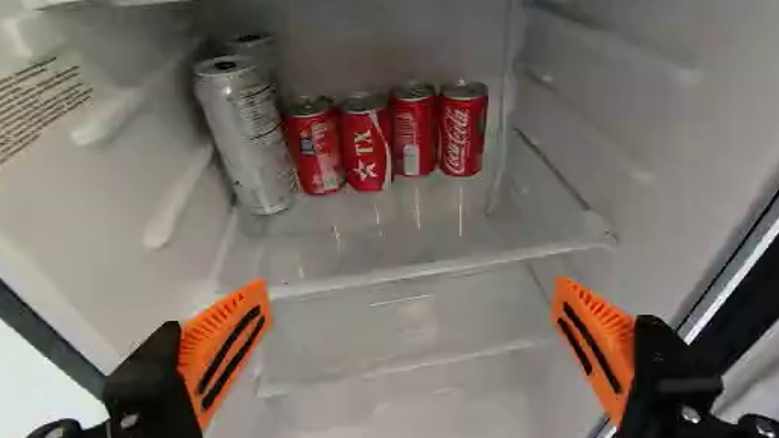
Query: To get the endmost can at (x=233, y=87) centred in the shot as soon as possible, should the camera turn left or right? Return JSON.
Result: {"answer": "left"}
Query: In the camera view, does sliding the endmost can at (x=233, y=87) away from the small red can at (x=364, y=120) mean moving it left or right? Return JSON.
Result: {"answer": "left"}
